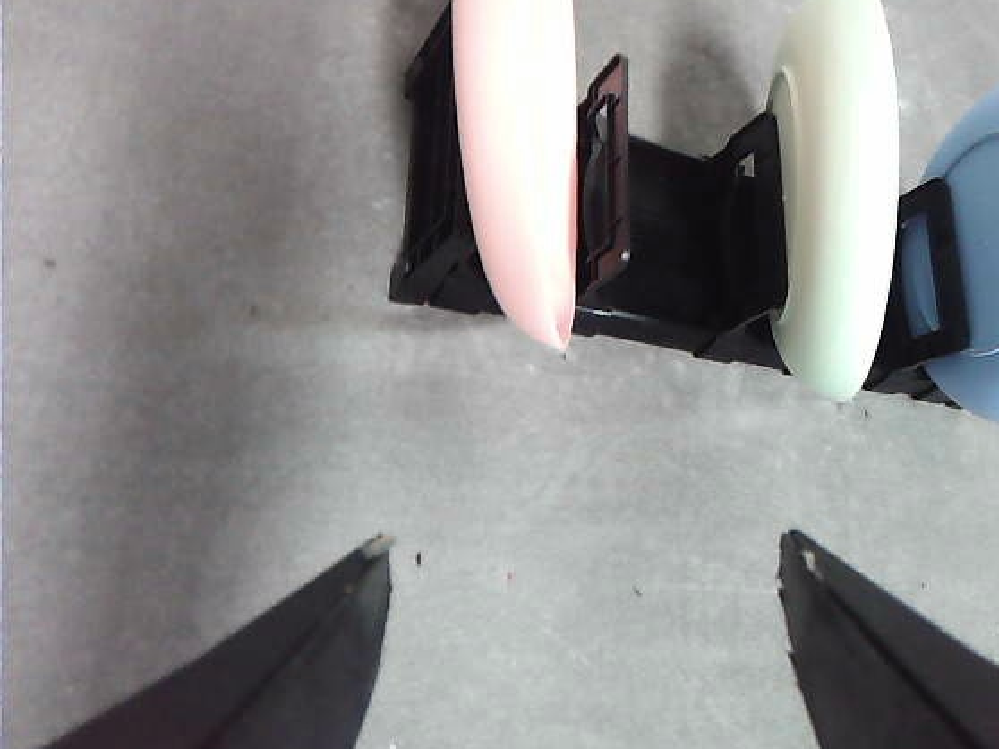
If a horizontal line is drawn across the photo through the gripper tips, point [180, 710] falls below it.
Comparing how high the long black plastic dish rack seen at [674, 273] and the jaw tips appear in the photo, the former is higher.
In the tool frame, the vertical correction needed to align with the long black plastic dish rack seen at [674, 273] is 4 cm down.
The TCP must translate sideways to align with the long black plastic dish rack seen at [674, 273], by 5 cm to the right.
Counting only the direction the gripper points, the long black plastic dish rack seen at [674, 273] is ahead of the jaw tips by 33 cm.
